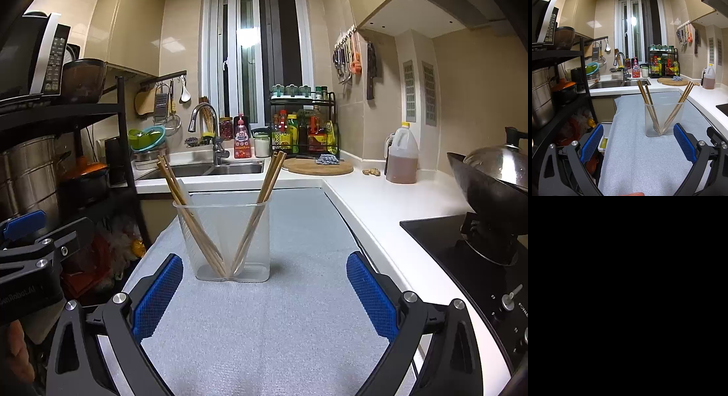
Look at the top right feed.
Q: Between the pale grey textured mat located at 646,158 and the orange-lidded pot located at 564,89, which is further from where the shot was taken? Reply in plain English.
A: the orange-lidded pot
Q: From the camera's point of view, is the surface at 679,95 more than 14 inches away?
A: yes
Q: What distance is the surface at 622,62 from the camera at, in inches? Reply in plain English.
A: I'd say 50.2 inches.
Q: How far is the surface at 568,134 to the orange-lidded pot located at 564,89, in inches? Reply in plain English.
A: Just about 13.0 inches.
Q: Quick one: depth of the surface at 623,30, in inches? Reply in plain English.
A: 45.4 inches, roughly.
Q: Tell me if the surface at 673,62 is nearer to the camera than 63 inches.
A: yes
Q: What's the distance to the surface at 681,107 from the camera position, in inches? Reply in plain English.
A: About 11.8 inches.
